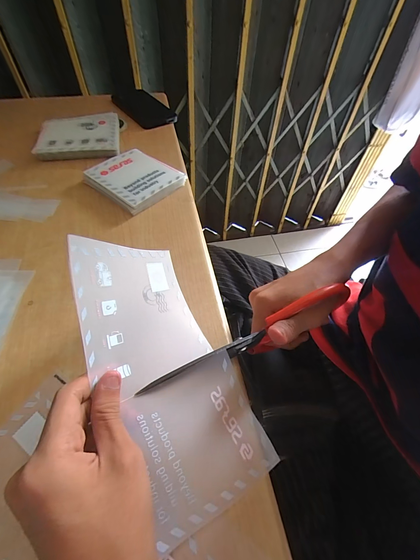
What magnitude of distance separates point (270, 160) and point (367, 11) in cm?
48.1

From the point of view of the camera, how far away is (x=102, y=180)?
0.364m

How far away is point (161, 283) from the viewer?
25.7cm

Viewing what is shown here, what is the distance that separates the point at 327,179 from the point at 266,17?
0.670 m

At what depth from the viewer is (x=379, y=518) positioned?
1.026 ft

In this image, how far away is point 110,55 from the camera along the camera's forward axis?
2.328ft

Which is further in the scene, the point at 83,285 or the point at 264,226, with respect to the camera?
the point at 264,226

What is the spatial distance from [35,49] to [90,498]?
96.3 cm

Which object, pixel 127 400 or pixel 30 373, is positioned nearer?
pixel 127 400

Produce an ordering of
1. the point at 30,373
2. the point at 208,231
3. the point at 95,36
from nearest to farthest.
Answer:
the point at 30,373
the point at 95,36
the point at 208,231

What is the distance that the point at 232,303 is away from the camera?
49.5 cm

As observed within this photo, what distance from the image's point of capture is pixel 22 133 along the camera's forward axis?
1.564 feet

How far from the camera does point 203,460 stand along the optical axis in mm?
189

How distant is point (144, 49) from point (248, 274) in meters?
0.717

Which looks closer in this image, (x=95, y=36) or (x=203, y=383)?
(x=203, y=383)

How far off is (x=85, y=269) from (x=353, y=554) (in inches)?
16.75

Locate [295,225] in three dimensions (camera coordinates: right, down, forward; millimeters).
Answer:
(477, -305, 1472)

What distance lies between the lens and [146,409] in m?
0.197

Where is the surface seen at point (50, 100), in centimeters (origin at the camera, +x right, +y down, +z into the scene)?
(-32.6, -36.8, 54.0)

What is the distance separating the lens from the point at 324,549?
0.307 m

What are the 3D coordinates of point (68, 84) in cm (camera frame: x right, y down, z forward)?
(-39.9, -55.3, 74.4)

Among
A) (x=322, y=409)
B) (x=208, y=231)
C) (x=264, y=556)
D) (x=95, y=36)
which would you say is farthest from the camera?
(x=208, y=231)

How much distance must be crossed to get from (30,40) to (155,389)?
2.976 ft
